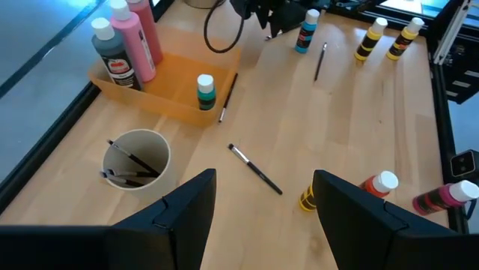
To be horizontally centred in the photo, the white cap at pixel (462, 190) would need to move left.
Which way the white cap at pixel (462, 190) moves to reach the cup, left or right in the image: left.
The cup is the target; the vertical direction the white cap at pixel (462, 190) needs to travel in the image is up.
